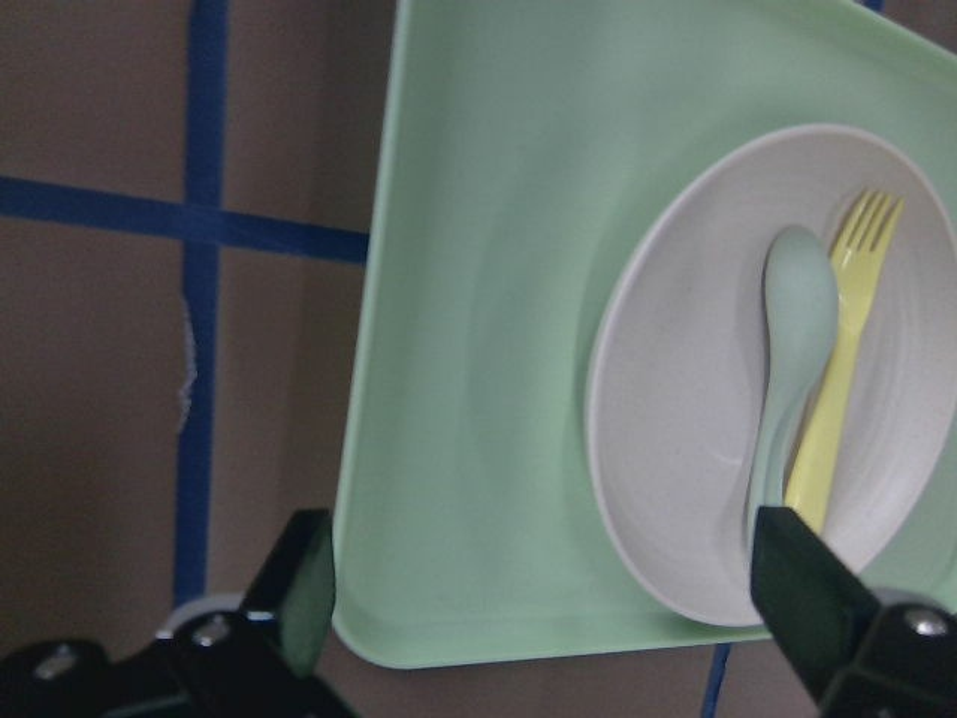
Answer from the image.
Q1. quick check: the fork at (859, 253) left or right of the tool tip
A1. right

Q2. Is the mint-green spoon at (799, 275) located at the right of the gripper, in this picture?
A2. yes

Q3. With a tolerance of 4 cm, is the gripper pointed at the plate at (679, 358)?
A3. no

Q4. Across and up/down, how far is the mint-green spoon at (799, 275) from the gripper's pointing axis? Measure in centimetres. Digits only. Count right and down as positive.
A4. 11, -4

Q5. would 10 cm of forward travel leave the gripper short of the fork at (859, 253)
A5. yes

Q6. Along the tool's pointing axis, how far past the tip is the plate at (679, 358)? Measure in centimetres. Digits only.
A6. 13

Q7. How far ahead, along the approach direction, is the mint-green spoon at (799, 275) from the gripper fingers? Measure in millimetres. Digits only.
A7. 133

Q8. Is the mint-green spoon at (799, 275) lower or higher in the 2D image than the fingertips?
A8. higher

